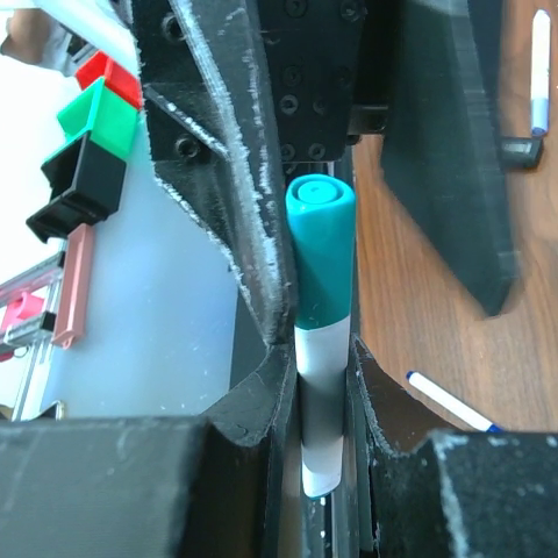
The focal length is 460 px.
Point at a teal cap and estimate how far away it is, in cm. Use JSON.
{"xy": [320, 202], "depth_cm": 7.7}
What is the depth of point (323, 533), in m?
0.343
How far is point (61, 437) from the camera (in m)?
0.034
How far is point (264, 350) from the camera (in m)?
0.438
